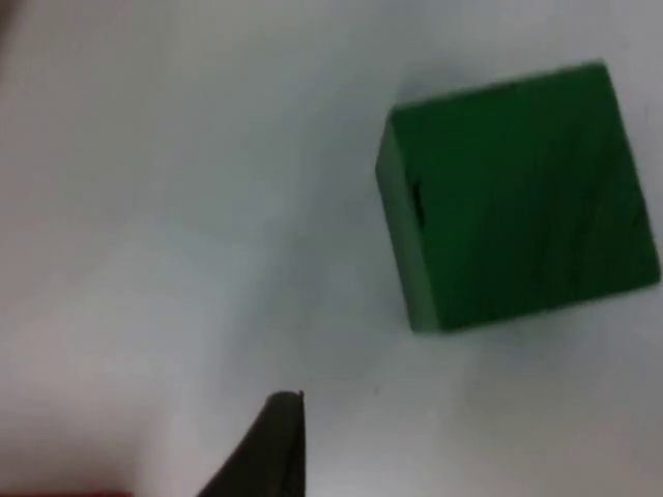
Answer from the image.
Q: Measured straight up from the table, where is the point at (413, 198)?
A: 0.052 m.
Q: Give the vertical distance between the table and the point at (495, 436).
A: 0.000 m.
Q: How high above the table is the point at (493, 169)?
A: 0.053 m.
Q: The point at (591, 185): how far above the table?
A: 0.053 m.
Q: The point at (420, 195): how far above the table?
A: 0.053 m.
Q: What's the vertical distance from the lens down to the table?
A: 0.186 m.
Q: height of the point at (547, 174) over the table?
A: 0.053 m.
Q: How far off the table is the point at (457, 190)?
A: 0.053 m.
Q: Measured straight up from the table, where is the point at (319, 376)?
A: 0.000 m.
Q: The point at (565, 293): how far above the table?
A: 0.051 m.
